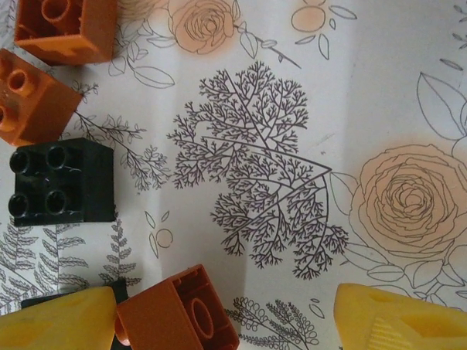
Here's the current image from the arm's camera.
Which of the image's two halves, right or left, should you print if you want the black lego seen at [61, 181] out of the print?
A. right
B. left
=> A. right
If this shot were printed on clear film and looked at from the front, would the tipped orange lego seen at [174, 320] appear on the left or right of the black lego seen at [61, 181]?
A. left
B. right
=> B. right
In pixel coordinates where y counts downward from the top row, which of the tipped orange lego seen at [174, 320] or the black lego seen at [61, 181] has the larger y value?
A. the tipped orange lego
B. the black lego
=> A. the tipped orange lego
